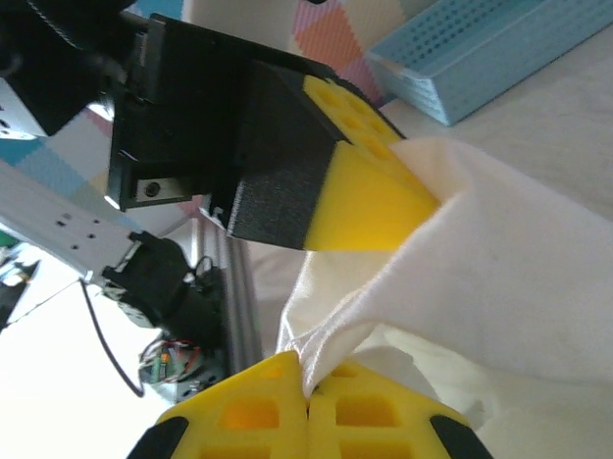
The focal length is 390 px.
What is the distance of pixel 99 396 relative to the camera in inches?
20.21

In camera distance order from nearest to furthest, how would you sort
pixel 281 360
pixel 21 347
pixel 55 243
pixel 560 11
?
pixel 281 360 → pixel 55 243 → pixel 560 11 → pixel 21 347

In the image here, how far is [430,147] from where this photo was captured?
0.12 m

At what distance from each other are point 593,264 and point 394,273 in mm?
51

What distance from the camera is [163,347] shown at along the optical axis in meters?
0.48

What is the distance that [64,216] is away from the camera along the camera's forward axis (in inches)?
15.09

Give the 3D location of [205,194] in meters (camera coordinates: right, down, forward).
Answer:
(-0.040, -0.014, 0.151)

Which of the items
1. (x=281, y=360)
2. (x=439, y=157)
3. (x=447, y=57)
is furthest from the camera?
(x=447, y=57)

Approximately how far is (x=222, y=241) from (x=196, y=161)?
19.43 inches

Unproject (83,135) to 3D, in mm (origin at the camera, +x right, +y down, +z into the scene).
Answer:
(-363, -153, 618)

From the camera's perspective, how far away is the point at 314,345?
0.264ft

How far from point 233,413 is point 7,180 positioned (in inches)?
16.40

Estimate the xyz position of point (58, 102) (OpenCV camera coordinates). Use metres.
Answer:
(-0.126, -0.065, 0.192)

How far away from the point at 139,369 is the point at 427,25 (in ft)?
2.19

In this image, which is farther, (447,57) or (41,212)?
(447,57)

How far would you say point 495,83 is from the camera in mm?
492

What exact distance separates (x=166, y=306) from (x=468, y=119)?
0.44 metres

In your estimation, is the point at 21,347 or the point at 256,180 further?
the point at 21,347

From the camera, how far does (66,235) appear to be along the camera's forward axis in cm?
37.6

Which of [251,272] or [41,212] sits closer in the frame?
[41,212]

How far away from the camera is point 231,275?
54.3 cm

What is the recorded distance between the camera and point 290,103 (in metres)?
0.11

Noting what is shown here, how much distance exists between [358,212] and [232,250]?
495 mm
